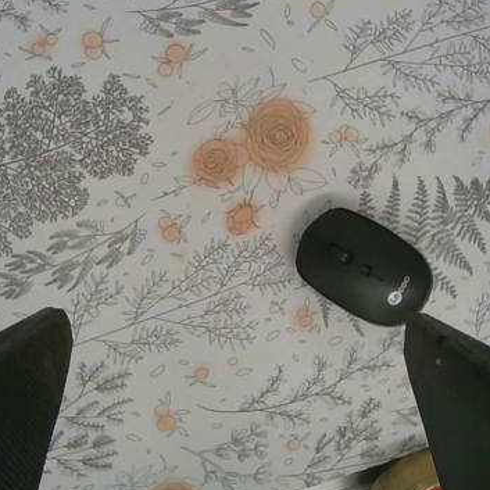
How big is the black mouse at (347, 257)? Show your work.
Actual size ~ 9.2 cm
Opposite edges: (304, 232), (424, 304)
Size in pixels = sqrt((424 - 304)**2 + (304 - 232)**2) = 140 px
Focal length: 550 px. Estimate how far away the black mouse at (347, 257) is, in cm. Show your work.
Distance from the camera = focal length * actual size / size in pixels = 550 * 9.2 / 140 = 36.1 cm
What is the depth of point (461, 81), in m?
0.350
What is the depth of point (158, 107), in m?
0.324
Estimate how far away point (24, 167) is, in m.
0.320
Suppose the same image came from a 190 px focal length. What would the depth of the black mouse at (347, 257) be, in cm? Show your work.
Distance from the camera = focal length * actual size / size in pixels = 190 * 9.2 / 140 = 12.5 cm
